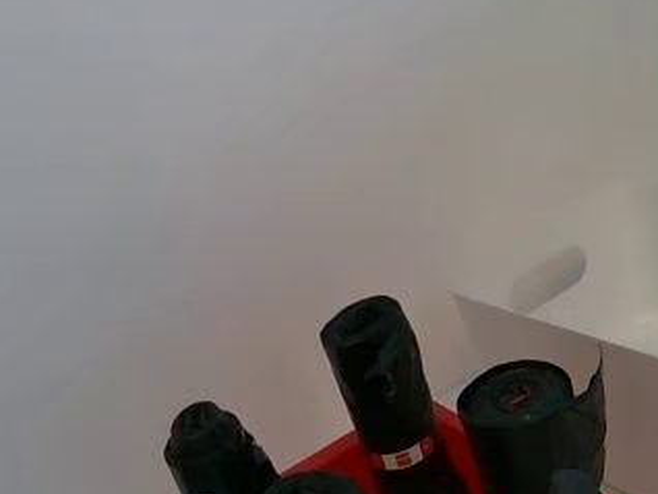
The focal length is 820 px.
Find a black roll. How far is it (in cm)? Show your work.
Position in the image: (369, 342)
Opposite edges: (369, 450), (437, 424)
Size in pixels = sqrt((437 - 369)**2 + (450 - 424)**2) = 73 px
Physical size ~ 3.7 cm
Depth = focal length * physical size / size in pixels = 820 * 3.7 / 73 = 41.6 cm
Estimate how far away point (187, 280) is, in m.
0.519
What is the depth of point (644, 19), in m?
0.665
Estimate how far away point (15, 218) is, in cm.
46.3
